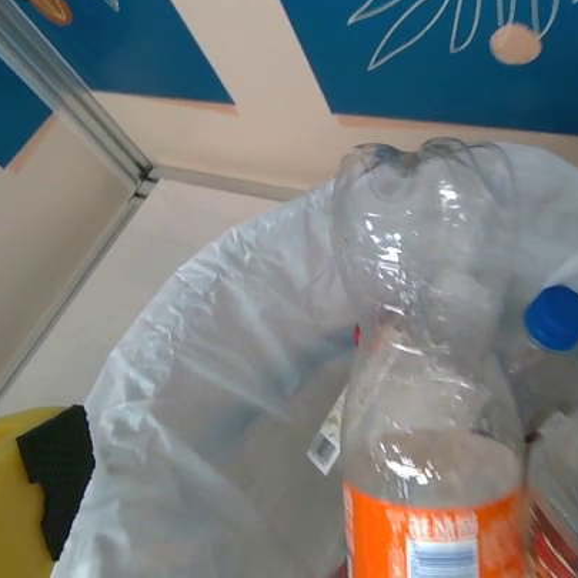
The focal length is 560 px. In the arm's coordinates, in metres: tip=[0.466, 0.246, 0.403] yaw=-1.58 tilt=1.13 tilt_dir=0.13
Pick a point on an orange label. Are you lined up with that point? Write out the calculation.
Orange label: at (441, 533)
Going straight down, the gripper lands at: (464, 545)
Offset right in the image: about -0.007 m
Offset up in the image: about 0.003 m
Image right, in the arm's axes = (cos(yaw), sin(yaw)) = (cos(-1.58), sin(-1.58)) = (-0.009, -1.000)
Image up, in the arm's axes = (-sin(yaw), cos(yaw)) = (1.000, -0.009)
Move = offset right * image right + offset up * image up = -0.007 * (-0.009, -1.000) + 0.003 * (1.000, -0.009) = (0.003, 0.007) m
New position = tip + move = (0.466, 0.246) + (0.003, 0.007) = (0.469, 0.253) m
Length of the move = sqrt(0.003^2 + 0.007^2) = 0.008 m
Lined up (within 0.02 m)? 0.008 < 0.02, so yes
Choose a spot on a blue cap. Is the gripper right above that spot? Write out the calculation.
Blue cap: at (558, 318)
Going straight down, the gripper lands at: (464, 545)
Offset right in the image: about 0.052 m
Offset up in the image: about 0.112 m
Image right, in the arm's axes = (cos(yaw), sin(yaw)) = (cos(-1.58), sin(-1.58)) = (-0.009, -1.000)
Image up, in the arm's axes = (-sin(yaw), cos(yaw)) = (1.000, -0.009)
Move = offset right * image right + offset up * image up = 0.052 * (-0.009, -1.000) + 0.112 * (1.000, -0.009) = (0.112, -0.053) m
New position = tip + move = (0.466, 0.246) + (0.112, -0.053) = (0.578, 0.193) m
Length of the move = sqrt(0.112^2 + (-0.053)^2) = 0.124 m
Lined up (within 0.02 m)? 0.124 >= 0.02, so no
